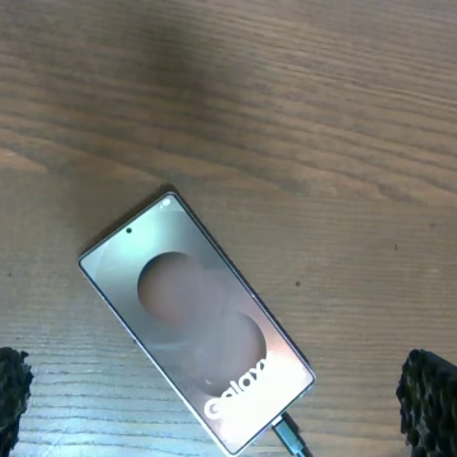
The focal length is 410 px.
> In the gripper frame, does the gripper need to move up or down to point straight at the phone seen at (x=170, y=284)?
down
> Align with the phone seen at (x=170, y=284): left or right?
left
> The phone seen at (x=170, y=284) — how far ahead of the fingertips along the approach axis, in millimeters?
158
